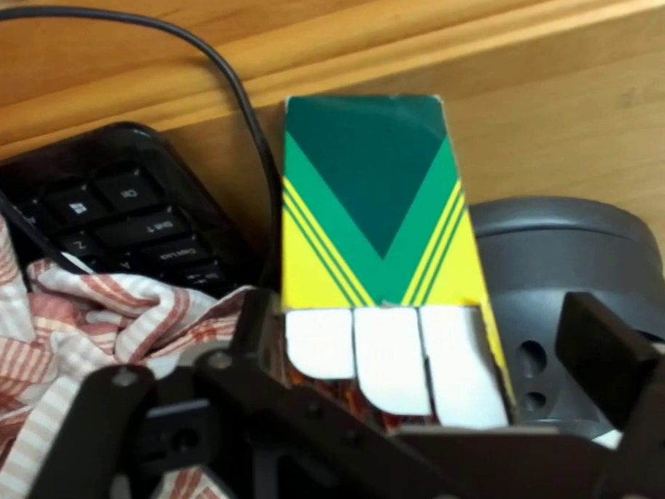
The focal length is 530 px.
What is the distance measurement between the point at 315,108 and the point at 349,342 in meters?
0.089

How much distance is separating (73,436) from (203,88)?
141 millimetres

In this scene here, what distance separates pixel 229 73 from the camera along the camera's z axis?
188 mm

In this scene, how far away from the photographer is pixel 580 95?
0.199 m

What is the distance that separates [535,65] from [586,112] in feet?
0.115

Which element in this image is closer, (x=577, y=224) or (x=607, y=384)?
(x=607, y=384)

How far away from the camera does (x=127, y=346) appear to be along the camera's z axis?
8.77 inches

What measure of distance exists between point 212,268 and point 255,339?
0.121 m

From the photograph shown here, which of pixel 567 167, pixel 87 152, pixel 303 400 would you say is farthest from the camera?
pixel 567 167

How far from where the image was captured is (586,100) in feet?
0.657

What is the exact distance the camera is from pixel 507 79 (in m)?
0.191

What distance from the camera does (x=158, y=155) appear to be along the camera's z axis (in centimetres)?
19.4

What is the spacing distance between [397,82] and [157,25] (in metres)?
0.084

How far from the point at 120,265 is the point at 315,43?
0.129 meters

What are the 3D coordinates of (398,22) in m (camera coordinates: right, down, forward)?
(0.022, -0.076, 0.182)

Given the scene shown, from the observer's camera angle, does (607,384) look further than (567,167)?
No

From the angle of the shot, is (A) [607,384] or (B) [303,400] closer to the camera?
(B) [303,400]

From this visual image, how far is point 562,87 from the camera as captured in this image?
194 mm

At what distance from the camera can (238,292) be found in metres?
0.226

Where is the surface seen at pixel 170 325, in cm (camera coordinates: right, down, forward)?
(-6.9, 3.2, 22.5)

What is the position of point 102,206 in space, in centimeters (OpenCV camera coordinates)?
(-9.1, -1.7, 20.8)

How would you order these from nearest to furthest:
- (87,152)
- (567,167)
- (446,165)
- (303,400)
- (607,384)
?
(303,400)
(607,384)
(446,165)
(87,152)
(567,167)

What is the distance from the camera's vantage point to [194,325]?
23.1cm
